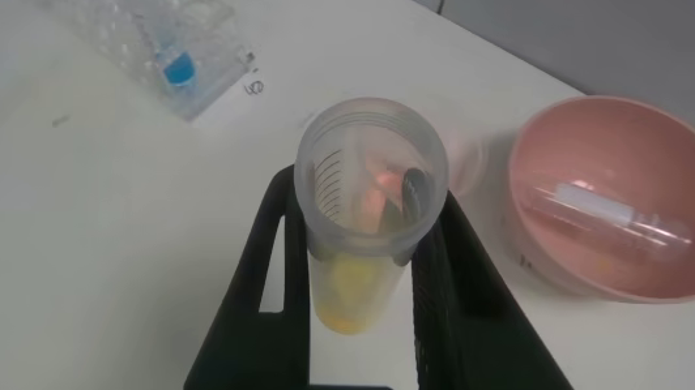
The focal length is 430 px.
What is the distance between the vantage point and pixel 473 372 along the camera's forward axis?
69 millimetres

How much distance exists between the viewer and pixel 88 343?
0.978 ft

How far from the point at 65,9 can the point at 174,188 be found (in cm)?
27.7

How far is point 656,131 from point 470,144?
132 millimetres

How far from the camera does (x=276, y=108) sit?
0.40 meters

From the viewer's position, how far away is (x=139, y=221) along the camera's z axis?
343 mm

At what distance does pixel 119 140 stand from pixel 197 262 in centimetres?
14.7

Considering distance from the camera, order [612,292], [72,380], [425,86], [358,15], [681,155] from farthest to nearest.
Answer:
[358,15] > [425,86] > [681,155] > [72,380] > [612,292]

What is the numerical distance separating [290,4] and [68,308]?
36.3cm

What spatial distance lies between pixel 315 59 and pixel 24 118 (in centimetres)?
28.7

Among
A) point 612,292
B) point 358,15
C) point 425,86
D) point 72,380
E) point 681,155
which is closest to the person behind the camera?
point 612,292

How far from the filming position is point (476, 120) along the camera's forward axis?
15.64 inches

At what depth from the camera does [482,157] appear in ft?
1.25

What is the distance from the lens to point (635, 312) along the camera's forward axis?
325 mm

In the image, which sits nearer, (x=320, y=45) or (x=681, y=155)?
(x=681, y=155)

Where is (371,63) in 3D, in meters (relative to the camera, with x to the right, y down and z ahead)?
(0.024, -0.131, 0.425)

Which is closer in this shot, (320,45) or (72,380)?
(72,380)

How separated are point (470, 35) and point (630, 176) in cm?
20.4

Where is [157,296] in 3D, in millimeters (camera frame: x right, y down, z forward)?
(-146, 78, 316)

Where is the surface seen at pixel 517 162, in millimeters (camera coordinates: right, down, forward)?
(125, -24, 320)

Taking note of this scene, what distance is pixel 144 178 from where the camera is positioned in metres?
0.36

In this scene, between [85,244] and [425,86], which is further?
[425,86]

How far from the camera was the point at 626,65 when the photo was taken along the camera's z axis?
0.37 meters
